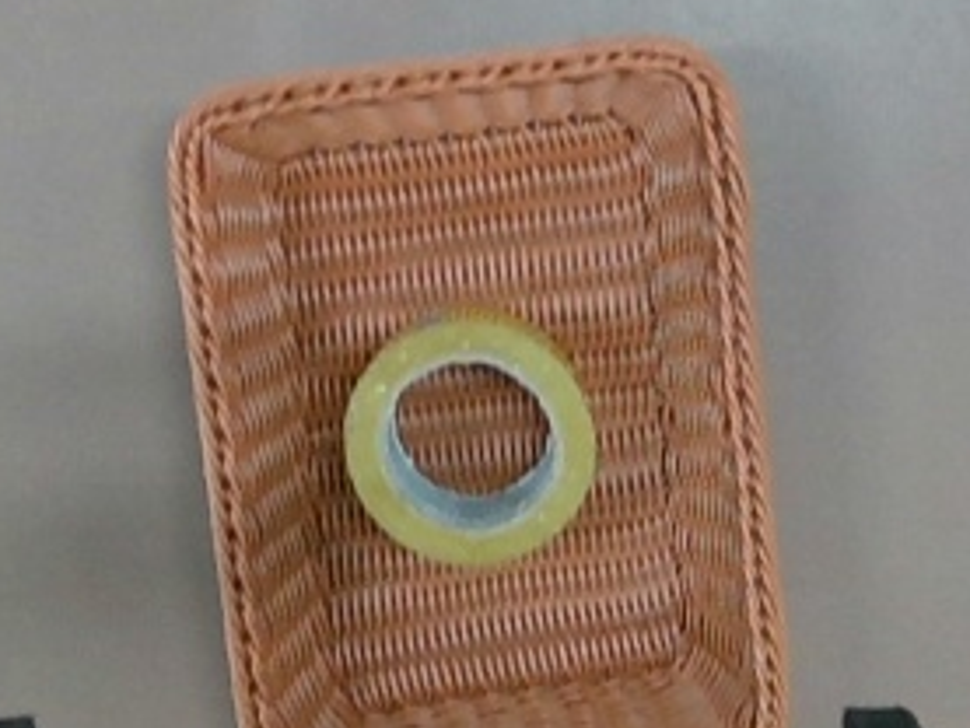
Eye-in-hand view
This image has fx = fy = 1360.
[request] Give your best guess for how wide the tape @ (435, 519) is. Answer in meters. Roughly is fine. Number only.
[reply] 0.11
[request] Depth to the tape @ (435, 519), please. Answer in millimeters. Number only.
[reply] 617
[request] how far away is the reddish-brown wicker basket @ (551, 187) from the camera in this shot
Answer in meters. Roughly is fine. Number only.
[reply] 0.64
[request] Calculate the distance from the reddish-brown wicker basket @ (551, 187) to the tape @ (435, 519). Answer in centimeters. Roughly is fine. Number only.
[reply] 16
